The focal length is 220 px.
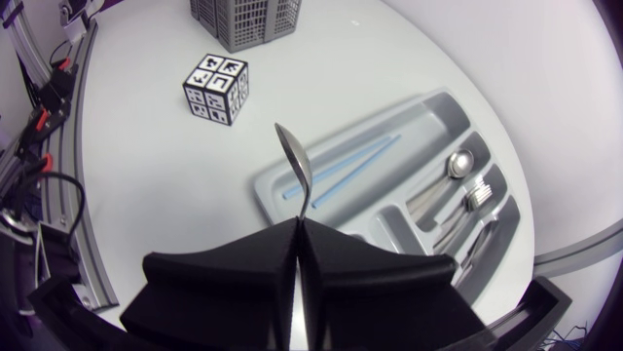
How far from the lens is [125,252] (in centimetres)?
18.1

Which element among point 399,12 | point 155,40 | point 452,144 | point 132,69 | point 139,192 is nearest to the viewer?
point 139,192

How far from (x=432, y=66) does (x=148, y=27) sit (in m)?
0.685

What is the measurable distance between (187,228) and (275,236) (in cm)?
18.6

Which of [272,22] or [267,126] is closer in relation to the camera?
[267,126]

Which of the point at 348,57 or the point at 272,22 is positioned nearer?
the point at 272,22

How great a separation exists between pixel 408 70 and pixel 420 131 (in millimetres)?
164

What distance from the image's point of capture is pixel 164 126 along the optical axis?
25.5 cm

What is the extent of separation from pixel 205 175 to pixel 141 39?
37.2 centimetres

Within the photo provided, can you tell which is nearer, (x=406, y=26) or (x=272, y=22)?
(x=272, y=22)

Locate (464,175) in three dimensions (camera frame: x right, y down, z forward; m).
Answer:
(0.266, 0.019, 0.293)

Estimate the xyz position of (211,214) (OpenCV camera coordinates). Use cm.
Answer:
(-9.9, 5.4, 22.4)

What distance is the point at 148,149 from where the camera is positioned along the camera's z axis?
23.8cm

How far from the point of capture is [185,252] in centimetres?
20.1

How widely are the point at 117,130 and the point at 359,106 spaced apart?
372mm

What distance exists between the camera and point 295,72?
0.333 m

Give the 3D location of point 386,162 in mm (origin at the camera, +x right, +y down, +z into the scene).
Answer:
(116, -3, 291)

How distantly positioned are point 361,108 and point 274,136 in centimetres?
14.4

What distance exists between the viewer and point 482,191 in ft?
0.933

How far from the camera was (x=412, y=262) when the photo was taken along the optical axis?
0.039 m

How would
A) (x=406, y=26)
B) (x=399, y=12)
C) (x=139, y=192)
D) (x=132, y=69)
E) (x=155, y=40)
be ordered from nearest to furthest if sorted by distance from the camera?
1. (x=139, y=192)
2. (x=132, y=69)
3. (x=155, y=40)
4. (x=406, y=26)
5. (x=399, y=12)

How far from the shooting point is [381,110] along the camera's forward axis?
331 mm

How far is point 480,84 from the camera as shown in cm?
46.9
